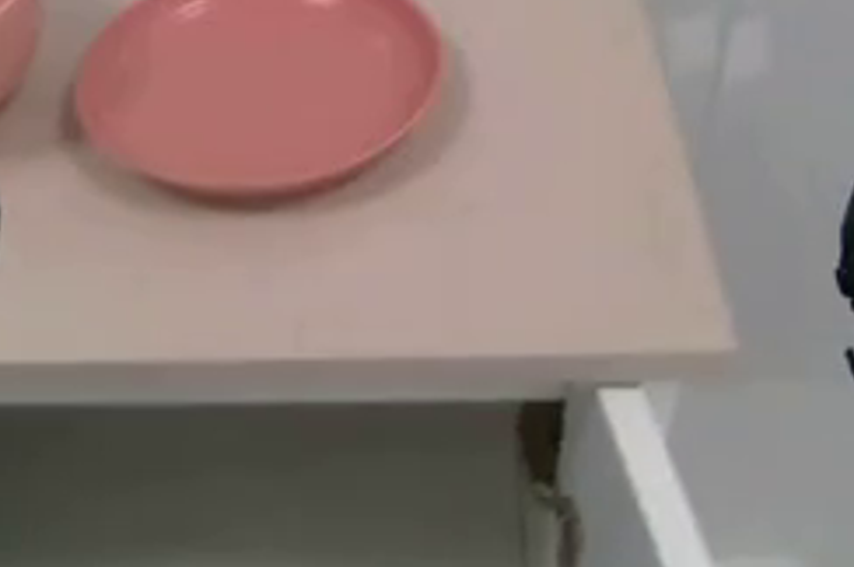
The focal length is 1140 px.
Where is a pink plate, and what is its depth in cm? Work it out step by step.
Pixel: (260, 78)
Edges: (78, 80), (439, 80)
Size in pixels = 439 − 78 = 361 px
Actual size ≈ 16.8 cm
Depth = focal length × actual size / size in pixels = 1140 × 16.8 / 361 = 53.1 cm
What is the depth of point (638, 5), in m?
0.570
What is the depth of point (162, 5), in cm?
57.4
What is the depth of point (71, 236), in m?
0.484
